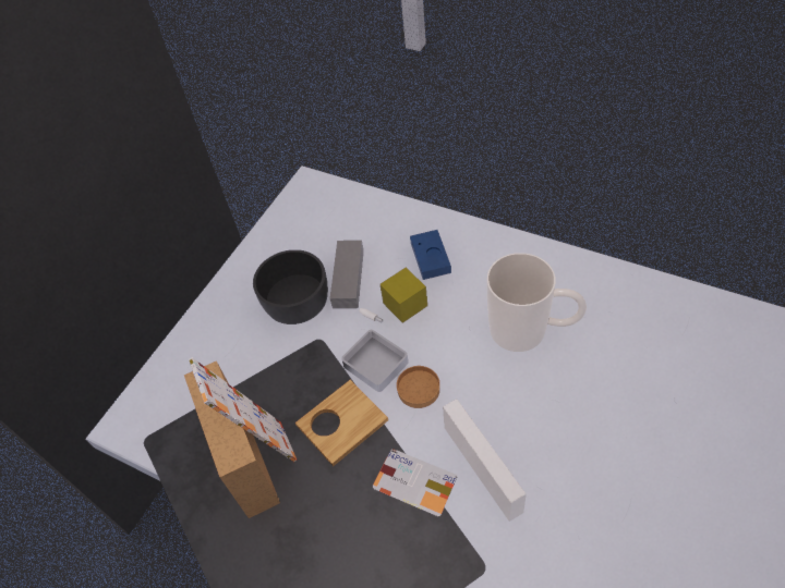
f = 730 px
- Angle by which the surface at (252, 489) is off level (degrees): 90
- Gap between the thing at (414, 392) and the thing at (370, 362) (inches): 0.3
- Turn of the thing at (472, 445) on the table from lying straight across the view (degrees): 60
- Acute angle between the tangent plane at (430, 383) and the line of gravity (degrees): 89
